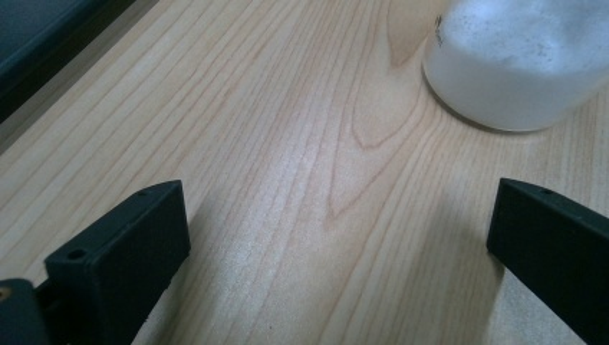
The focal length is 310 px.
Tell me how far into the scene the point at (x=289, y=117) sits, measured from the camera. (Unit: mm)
The point at (x=289, y=117) sits 112 mm from the camera.

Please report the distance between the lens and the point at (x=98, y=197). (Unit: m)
From the viewpoint of this photo, the point at (x=98, y=197) is 0.097 m away.

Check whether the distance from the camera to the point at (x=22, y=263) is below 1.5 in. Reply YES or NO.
NO

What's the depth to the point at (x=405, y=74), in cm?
The point at (x=405, y=74) has a depth from the camera of 12.3 cm.

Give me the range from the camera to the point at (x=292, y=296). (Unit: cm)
From where the picture was taken, the point at (x=292, y=296) is about 8.6 cm away.

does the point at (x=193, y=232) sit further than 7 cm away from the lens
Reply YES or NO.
YES

